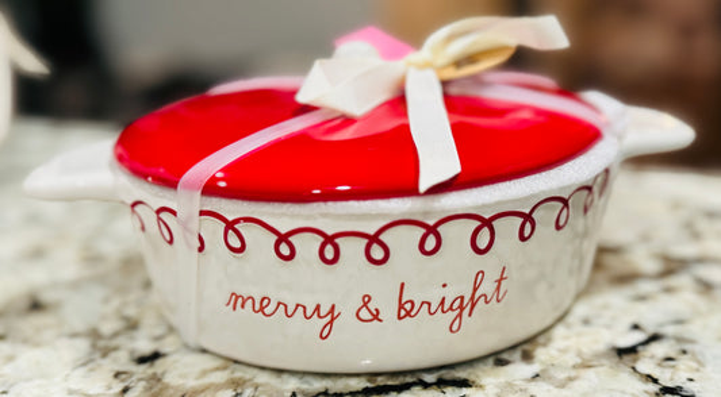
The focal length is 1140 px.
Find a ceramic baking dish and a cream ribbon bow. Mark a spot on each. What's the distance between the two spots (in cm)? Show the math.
Ceramic baking dish: pixel (367, 218), depth ≈ 35.4 cm
Cream ribbon bow: pixel (425, 77), depth ≈ 40.7 cm
Offset in the image plane ≈ 5.4 cm
Depth offset = 40.7 - 35.4 = 5.3 cm
Total distance = √(offset in the image plane² + depth offset²) = √(5.4² + 5.3²) = 7.6 cm
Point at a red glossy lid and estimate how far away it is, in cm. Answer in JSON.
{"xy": [346, 146], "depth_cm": 36.6}
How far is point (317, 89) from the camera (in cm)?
39.5
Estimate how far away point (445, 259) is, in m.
0.37
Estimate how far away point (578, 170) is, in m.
0.38
